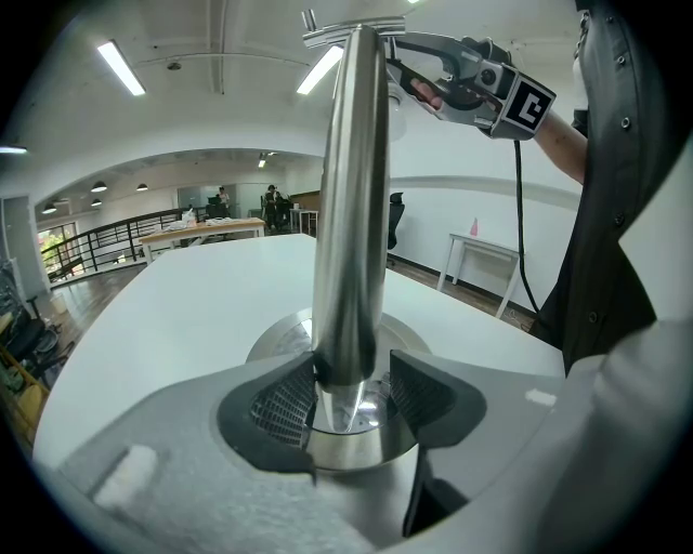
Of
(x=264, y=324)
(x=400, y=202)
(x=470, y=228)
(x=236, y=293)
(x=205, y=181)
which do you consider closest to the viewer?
(x=264, y=324)

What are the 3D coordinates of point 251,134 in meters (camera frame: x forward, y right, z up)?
(2.482, -1.975, 2.856)

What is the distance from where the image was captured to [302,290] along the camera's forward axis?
11.39 inches

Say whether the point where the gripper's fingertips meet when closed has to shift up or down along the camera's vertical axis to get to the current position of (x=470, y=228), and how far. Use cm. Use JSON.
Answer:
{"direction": "up", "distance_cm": 63.7}

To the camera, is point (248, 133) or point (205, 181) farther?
point (205, 181)

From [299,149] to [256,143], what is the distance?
3.183 ft

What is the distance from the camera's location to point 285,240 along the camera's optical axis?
2.004 feet

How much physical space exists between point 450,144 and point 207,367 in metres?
2.905

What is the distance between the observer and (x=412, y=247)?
107.23 inches

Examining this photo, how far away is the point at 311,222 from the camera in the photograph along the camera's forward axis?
4.808 meters

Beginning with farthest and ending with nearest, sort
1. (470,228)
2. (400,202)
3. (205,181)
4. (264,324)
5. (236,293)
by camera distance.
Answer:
(205,181) > (400,202) > (470,228) > (236,293) > (264,324)

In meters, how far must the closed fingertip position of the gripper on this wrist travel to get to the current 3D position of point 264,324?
0.154

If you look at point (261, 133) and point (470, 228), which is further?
point (261, 133)

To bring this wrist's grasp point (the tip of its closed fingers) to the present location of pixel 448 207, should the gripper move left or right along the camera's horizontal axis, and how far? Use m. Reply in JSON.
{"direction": "right", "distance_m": 1.458}

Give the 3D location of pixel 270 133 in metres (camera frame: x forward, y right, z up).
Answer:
(2.658, -1.641, 2.964)

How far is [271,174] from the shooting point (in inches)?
190.95

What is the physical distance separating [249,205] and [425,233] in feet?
18.311

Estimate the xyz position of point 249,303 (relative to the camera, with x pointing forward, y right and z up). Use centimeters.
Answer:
(24.0, -15.9, -5.2)

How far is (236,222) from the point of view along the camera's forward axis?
141.0cm

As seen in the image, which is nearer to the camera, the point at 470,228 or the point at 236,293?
the point at 236,293

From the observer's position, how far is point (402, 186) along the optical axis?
2572 millimetres

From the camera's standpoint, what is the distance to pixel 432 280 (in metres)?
2.349

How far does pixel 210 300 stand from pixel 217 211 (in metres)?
3.888

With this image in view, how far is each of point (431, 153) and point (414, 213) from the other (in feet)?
3.272

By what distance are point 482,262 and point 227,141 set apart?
496.8 centimetres

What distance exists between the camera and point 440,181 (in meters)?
2.017

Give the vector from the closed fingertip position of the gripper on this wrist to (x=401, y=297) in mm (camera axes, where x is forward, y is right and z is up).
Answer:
(168, 88, 9)
